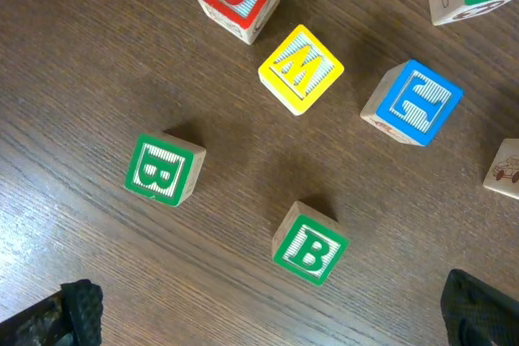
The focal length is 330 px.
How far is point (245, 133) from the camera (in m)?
0.19
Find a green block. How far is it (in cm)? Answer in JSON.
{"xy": [309, 241], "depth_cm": 16.7}
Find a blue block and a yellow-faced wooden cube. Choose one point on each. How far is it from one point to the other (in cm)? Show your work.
Blue block: pixel (416, 107), depth ≈ 15.3 cm
Yellow-faced wooden cube: pixel (300, 69), depth ≈ 15.4 cm
Offset across the image ≈ 5.8 cm
Depth offset = 15.4 − 15.3 = 0.1 cm
Distance = √(offset across the image² + depth offset²) = √(5.8² + 0.1²) = 5.8 cm
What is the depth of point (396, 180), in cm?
19.1
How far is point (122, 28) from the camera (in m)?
0.18
